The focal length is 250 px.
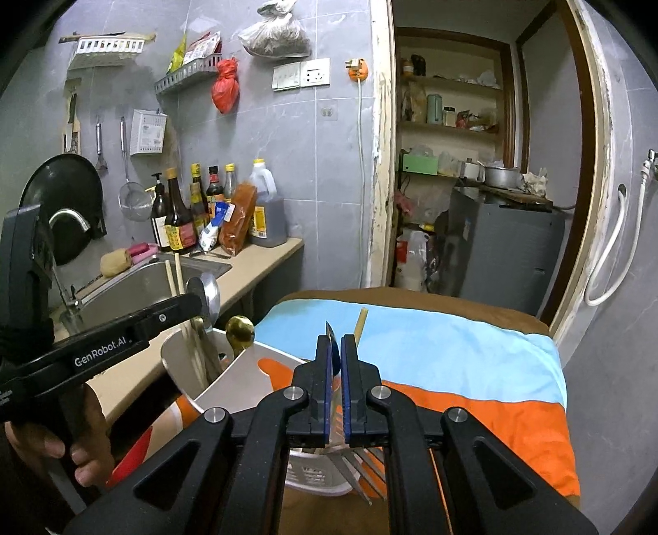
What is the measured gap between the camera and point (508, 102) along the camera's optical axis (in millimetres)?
1134

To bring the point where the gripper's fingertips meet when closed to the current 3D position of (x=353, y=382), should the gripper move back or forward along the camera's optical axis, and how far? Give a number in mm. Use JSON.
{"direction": "back", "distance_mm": 48}

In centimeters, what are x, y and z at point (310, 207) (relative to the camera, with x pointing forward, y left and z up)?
(72.8, 6.0, 20.8)

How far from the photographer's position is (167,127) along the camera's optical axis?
0.67 metres

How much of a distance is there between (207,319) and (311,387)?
16.3cm

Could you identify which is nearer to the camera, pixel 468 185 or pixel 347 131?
pixel 347 131

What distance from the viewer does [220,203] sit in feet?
2.42

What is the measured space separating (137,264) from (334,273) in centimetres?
65.6

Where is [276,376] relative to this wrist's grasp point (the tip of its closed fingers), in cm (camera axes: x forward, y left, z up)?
(8.2, 4.9, -5.2)

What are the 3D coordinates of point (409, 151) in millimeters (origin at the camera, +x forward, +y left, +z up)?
(1670, -590, 945)

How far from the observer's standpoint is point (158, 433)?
0.22 m

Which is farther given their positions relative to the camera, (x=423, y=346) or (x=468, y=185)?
(x=468, y=185)

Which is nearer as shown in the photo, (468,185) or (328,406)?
(328,406)

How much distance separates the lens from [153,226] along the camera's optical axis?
0.69m

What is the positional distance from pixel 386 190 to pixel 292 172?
27.7 centimetres

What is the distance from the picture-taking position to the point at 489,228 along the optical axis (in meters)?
0.89

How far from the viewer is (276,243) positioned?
724mm

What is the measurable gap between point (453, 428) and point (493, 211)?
1061 mm

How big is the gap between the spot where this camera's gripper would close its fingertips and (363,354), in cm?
22.4

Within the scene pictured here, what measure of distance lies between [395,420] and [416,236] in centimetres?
170.4

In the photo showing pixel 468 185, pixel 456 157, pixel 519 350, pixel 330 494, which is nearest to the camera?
pixel 330 494

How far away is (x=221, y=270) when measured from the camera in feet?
1.93

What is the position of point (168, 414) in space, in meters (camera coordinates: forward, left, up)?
(0.248, 0.214, -0.181)

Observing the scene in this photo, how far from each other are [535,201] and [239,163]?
4.065ft

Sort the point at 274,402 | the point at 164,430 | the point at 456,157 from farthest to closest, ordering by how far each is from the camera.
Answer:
the point at 456,157 > the point at 164,430 > the point at 274,402

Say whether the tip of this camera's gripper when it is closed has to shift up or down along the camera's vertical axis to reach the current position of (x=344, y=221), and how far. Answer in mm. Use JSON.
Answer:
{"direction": "up", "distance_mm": 198}

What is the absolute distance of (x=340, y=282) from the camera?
0.81 m
